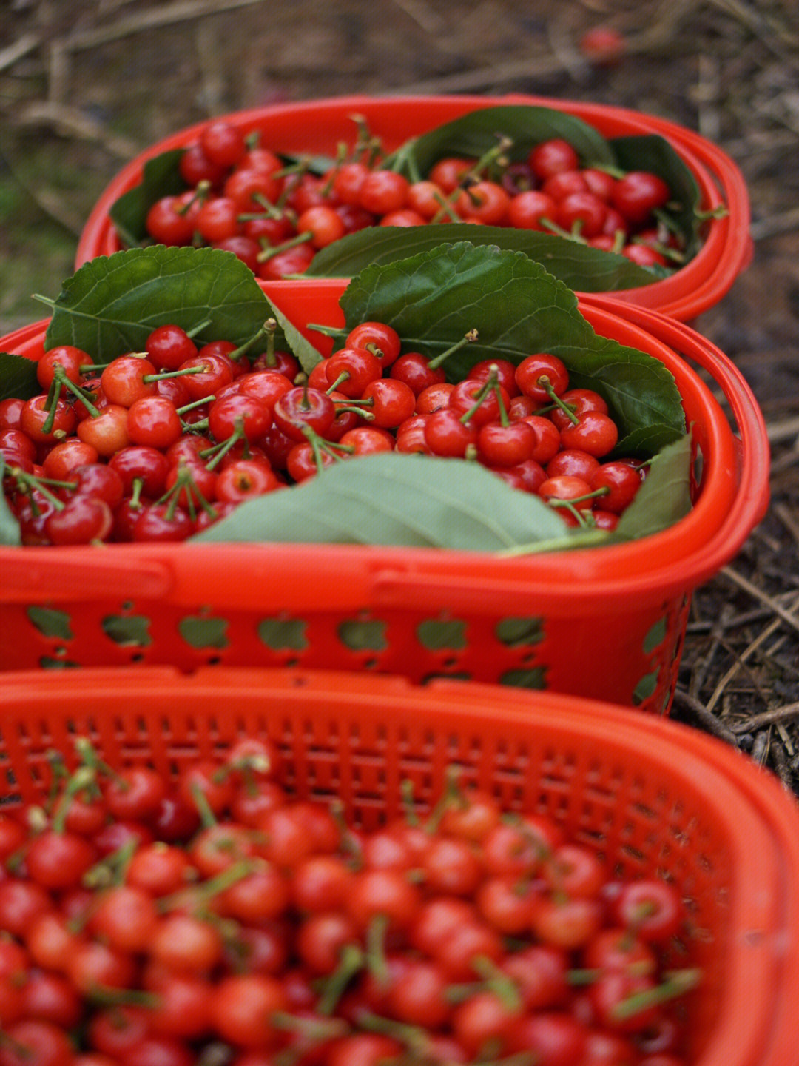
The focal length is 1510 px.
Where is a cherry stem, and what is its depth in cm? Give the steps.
Position in the image: (207, 885)
Edges: (159, 910), (251, 860)
Size in pixels = sqrt((251 - 159)^2 + (910 - 860)^2) = 105 px
Real size: about 2.7 cm
Depth = focal length * real size / size in pixels = 1510 * 2.7 / 105 = 38.8 cm
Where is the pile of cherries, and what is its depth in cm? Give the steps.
Position in the image: (384, 196)
Edges: (157, 200), (669, 200)
Size in pixels = 669 - 157 = 512 px
Real size: about 22.3 cm
Depth = focal length * real size / size in pixels = 1510 * 22.3 / 512 = 65.8 cm
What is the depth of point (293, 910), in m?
0.416
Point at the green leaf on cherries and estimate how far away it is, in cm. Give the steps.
Position in the image: (399, 510)
Edges: (191, 538), (604, 535)
Size in pixels = sqrt((604 - 191)^2 + (538 - 535)^2) = 413 px
Real size: about 12.3 cm
Depth = focal length * real size / size in pixels = 1510 * 12.3 / 413 = 45.0 cm
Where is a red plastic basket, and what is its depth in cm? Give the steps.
Position in the image: (438, 111)
Edges: (135, 159), (747, 207)
Size in pixels = sqrt((747 - 135)^2 + (207 - 159)^2) = 614 px
Real size: about 27.4 cm
Depth = focal length * real size / size in pixels = 1510 * 27.4 / 614 = 67.4 cm
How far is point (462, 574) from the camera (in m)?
0.431
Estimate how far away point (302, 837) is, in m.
0.413
